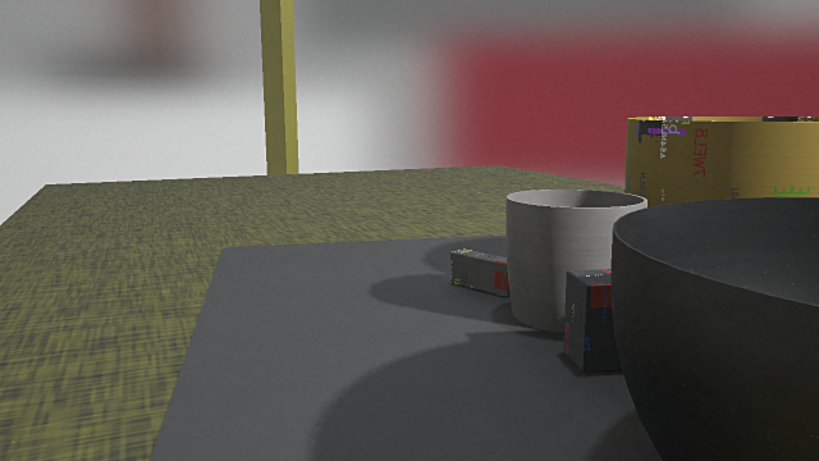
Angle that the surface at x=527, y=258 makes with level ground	87°
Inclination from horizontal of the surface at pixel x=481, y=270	90°
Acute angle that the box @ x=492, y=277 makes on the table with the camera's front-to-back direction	43°
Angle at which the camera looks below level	11°
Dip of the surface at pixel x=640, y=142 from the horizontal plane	90°
